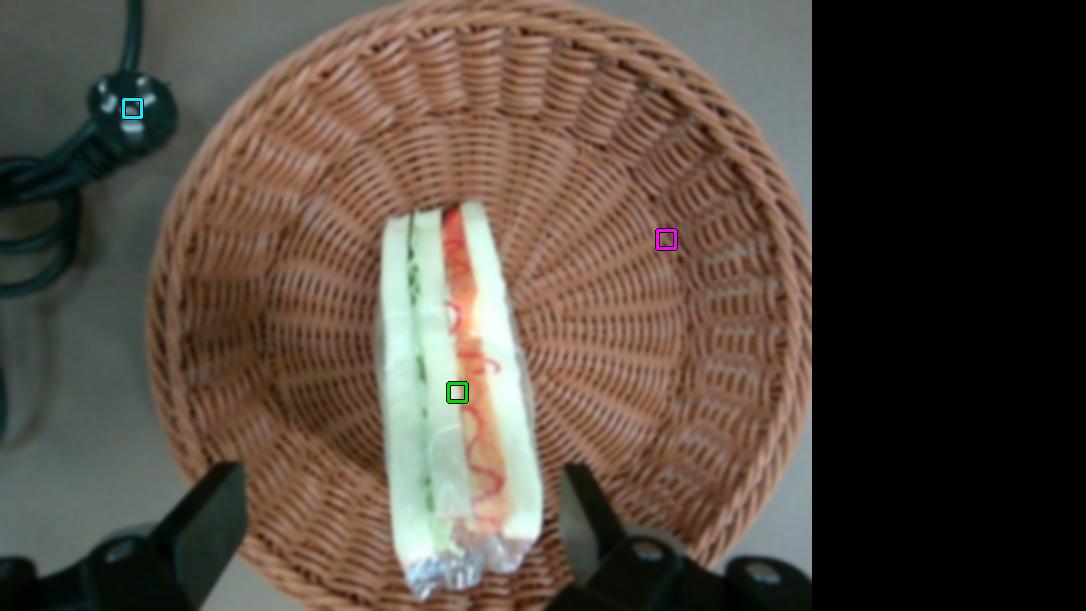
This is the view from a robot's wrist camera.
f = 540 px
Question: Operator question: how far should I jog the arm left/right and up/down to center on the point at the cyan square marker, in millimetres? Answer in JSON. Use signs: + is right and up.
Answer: {"right_mm": -129, "up_mm": 124}

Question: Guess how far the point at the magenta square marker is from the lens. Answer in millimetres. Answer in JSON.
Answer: {"result_mm": 271}

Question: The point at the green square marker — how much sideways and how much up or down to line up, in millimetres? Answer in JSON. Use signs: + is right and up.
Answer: {"right_mm": 16, "up_mm": 14}

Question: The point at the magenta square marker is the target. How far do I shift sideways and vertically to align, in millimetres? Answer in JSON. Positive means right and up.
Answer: {"right_mm": 123, "up_mm": 65}

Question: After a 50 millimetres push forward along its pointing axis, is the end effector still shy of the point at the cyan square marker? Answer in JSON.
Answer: {"result": true}

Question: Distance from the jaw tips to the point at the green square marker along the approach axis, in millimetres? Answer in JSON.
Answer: {"result_mm": 35}

